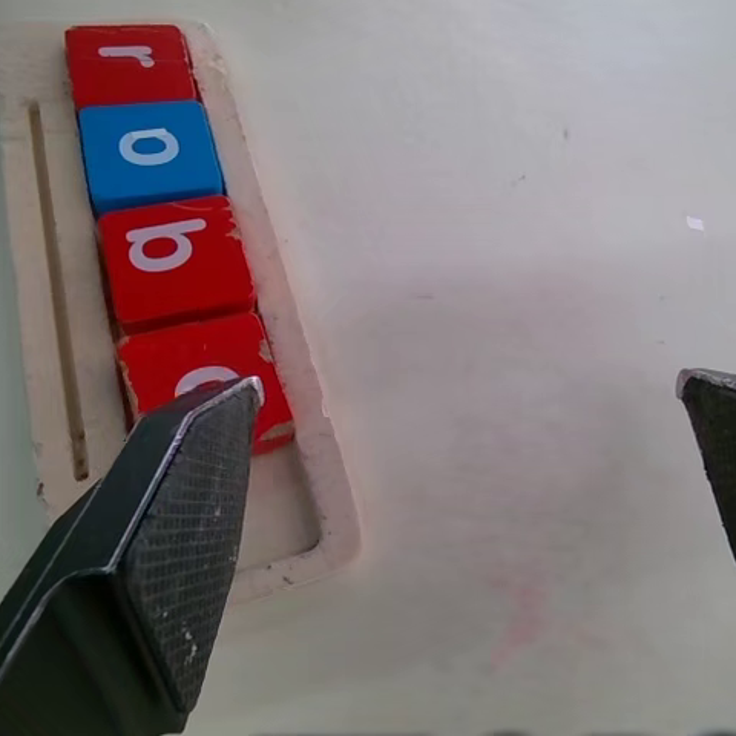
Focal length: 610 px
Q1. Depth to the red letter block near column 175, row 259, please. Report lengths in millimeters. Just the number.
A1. 137

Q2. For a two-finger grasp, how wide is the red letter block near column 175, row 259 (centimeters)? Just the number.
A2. 3.0

